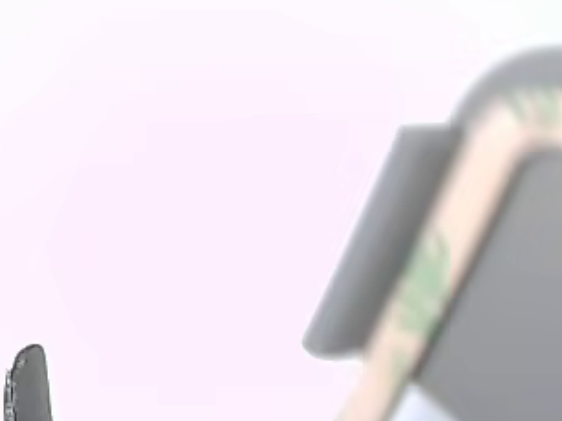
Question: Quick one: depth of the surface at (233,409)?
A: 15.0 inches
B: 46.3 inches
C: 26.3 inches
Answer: A

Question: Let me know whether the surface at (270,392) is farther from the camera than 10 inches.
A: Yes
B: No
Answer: A

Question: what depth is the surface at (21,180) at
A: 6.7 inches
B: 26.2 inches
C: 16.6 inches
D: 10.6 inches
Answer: C

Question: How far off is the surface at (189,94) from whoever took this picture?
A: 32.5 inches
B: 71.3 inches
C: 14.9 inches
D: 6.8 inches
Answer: C

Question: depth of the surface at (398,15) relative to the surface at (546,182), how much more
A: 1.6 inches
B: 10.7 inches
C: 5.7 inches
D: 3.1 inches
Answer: D

